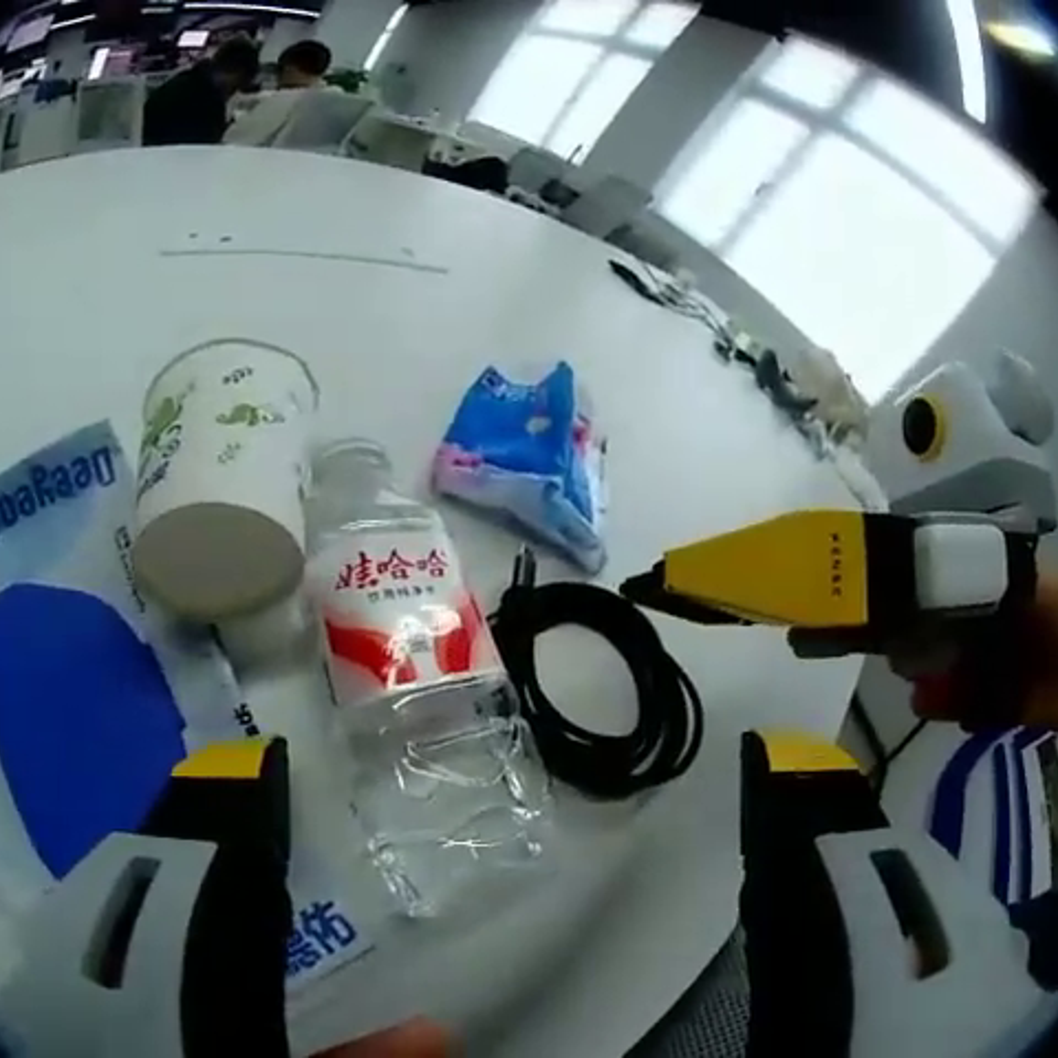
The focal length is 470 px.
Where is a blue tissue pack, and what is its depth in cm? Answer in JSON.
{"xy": [527, 446], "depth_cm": 26.9}
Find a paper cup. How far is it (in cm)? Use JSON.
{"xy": [217, 474], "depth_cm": 10.6}
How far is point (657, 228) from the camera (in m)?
2.10
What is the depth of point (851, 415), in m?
1.15
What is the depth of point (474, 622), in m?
0.14
